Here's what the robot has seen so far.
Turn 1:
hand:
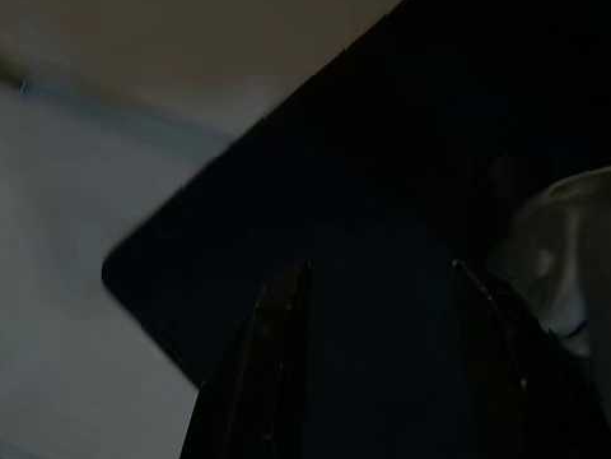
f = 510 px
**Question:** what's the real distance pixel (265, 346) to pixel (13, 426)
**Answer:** 0.967 metres.

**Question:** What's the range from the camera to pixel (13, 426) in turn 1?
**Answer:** 0.876 metres.

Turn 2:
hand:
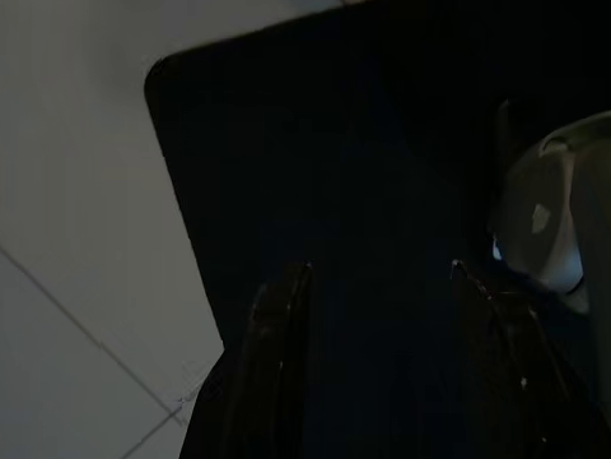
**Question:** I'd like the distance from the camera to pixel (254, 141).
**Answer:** 0.646 metres.

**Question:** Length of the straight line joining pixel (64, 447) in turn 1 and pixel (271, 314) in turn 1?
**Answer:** 0.928 metres.

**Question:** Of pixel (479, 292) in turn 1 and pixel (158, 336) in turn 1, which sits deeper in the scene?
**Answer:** Pixel (158, 336) in turn 1.

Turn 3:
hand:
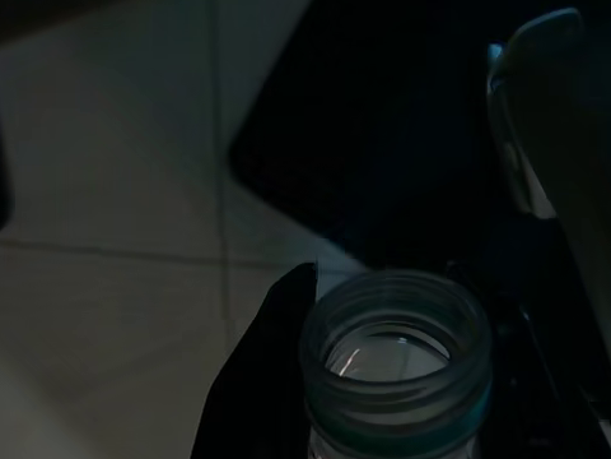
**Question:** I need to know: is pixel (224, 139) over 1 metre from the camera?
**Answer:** No.

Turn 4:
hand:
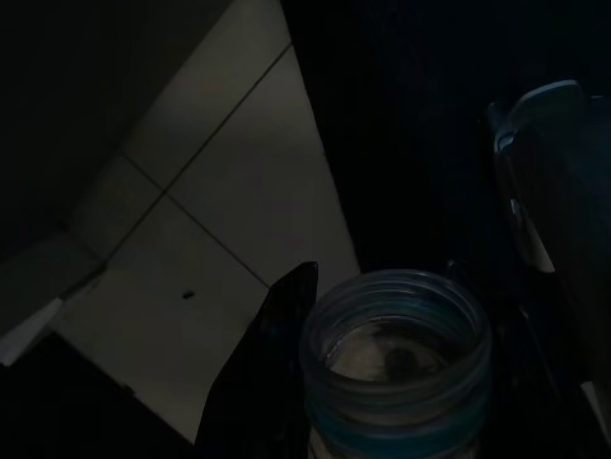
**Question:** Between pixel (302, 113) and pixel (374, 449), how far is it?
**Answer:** 0.551 metres.

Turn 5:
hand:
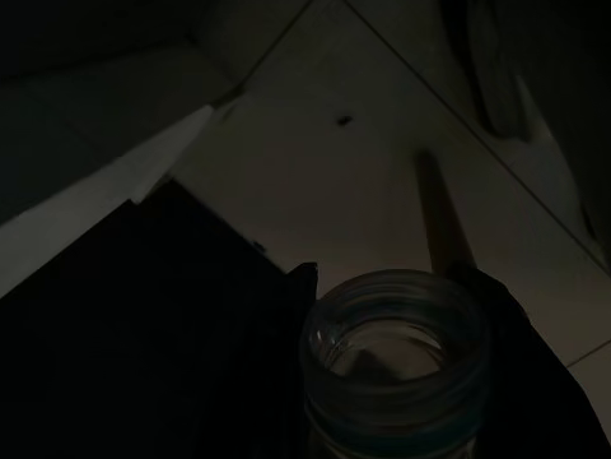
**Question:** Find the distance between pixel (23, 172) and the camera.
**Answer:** 0.282 metres.

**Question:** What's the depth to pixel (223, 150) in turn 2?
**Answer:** 0.655 metres.

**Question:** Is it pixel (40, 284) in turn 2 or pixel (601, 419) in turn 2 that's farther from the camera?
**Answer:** Pixel (40, 284) in turn 2.

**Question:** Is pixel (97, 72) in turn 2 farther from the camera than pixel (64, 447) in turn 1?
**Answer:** No.

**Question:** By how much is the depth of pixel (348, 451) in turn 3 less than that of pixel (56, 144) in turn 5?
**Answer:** 0.242 metres.

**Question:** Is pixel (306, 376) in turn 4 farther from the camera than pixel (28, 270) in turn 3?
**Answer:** No.

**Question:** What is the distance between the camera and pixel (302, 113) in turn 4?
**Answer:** 0.596 metres.

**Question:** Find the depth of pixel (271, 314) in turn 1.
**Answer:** 0.088 metres.

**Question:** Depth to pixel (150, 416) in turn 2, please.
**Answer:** 0.786 metres.

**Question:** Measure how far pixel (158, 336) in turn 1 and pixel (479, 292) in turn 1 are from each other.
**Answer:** 0.716 metres.

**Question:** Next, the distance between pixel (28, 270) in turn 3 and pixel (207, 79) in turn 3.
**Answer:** 0.472 metres.

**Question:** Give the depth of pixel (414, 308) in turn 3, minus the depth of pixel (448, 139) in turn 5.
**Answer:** -0.502 metres.

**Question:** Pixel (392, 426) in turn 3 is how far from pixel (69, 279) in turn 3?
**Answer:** 0.826 metres.

